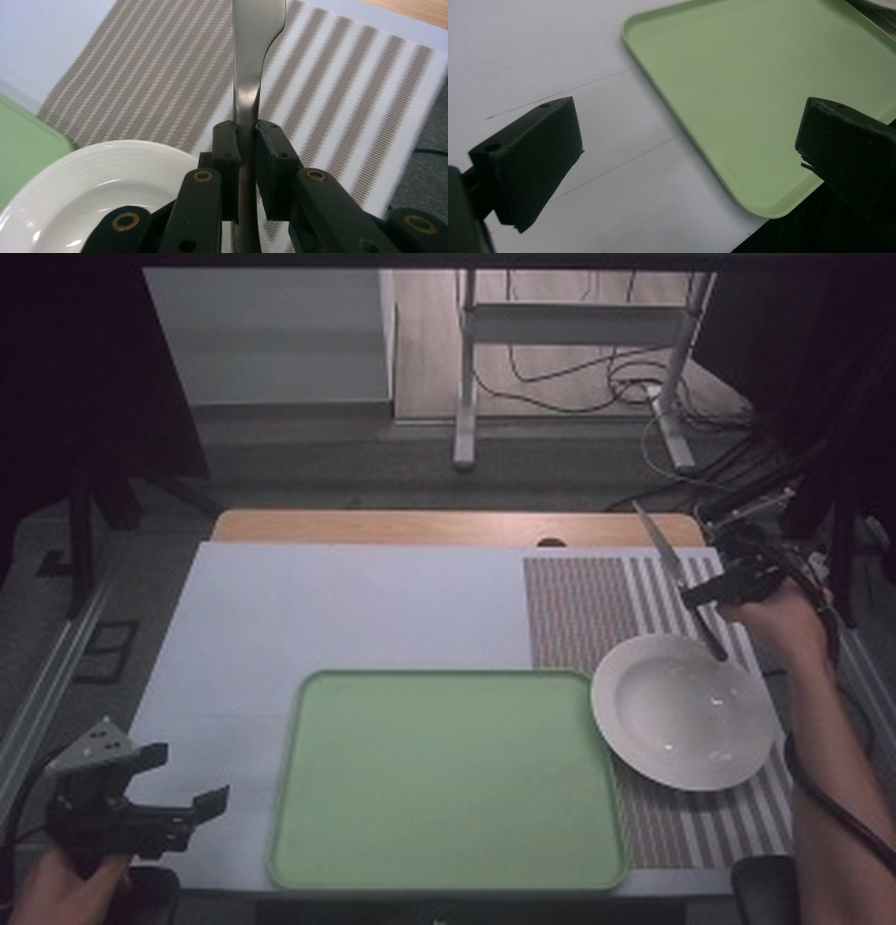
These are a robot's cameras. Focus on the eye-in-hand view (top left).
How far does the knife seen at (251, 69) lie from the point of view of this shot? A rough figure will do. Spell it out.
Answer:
ninety-six millimetres
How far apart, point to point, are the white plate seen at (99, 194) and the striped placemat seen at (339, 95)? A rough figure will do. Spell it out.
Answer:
two hundred six millimetres
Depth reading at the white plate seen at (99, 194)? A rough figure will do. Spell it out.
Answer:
one hundred seventy-three millimetres
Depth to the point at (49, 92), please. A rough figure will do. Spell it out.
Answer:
two hundred nineteen millimetres
